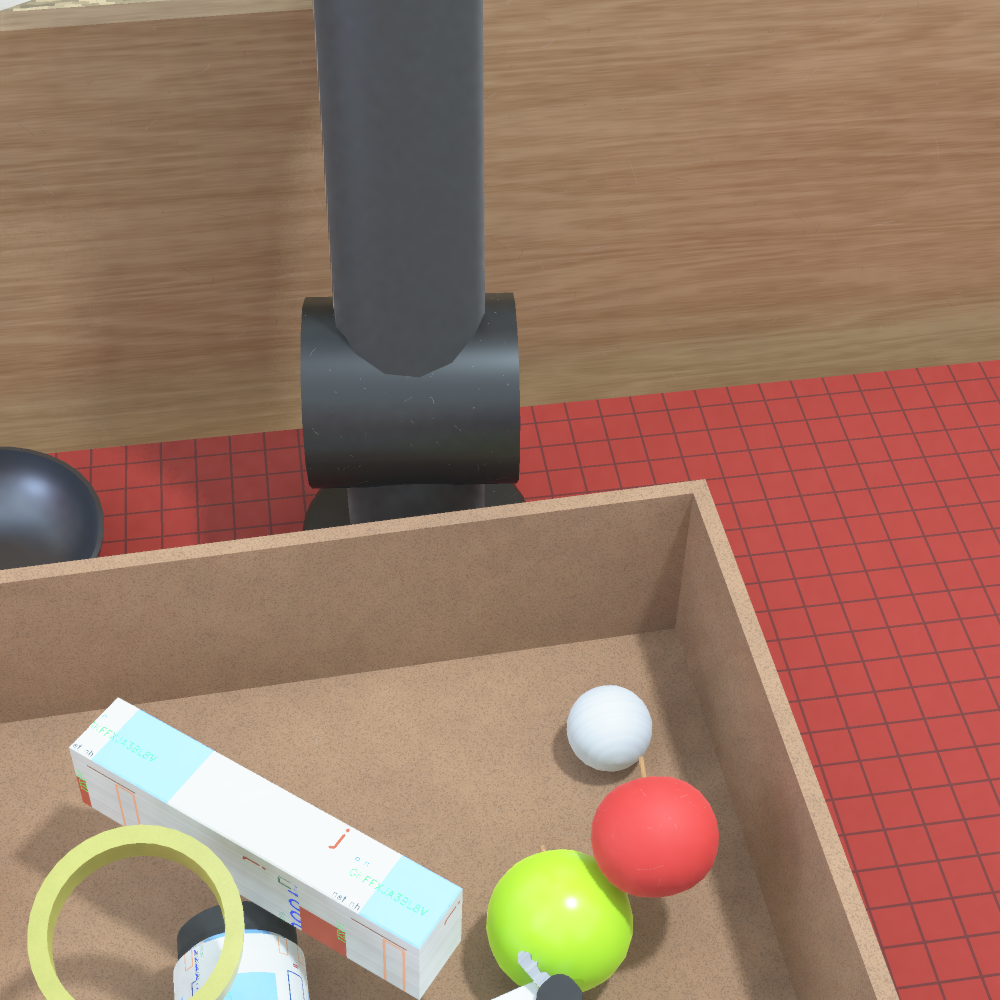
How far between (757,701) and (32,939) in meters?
0.361

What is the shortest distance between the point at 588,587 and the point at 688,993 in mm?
233

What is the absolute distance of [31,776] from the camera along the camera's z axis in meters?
0.919

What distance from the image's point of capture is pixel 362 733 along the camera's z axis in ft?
3.084

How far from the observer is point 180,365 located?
110.7 centimetres

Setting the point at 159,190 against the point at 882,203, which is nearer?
the point at 159,190

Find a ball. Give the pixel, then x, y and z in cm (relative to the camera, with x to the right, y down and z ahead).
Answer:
[609,728], at (5.9, 12.2, 89.2)

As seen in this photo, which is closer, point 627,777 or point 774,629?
point 627,777

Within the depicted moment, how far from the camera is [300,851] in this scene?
76.7 cm

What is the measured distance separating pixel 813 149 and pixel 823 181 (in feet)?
0.091

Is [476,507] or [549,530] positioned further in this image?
[476,507]

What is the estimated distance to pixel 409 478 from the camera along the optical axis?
908 millimetres

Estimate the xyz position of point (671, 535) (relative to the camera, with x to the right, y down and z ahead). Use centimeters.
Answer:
(9.6, 2.0, 93.1)

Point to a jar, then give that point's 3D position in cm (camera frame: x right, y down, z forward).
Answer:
(259, 963), at (-11.2, 21.6, 77.7)

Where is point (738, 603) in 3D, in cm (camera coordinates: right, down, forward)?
(12.2, 5.3, 85.5)

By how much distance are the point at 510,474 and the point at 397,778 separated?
0.179m

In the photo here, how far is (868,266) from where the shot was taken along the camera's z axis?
3.722 feet

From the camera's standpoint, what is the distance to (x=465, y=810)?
906 millimetres

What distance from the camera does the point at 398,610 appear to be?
0.935m
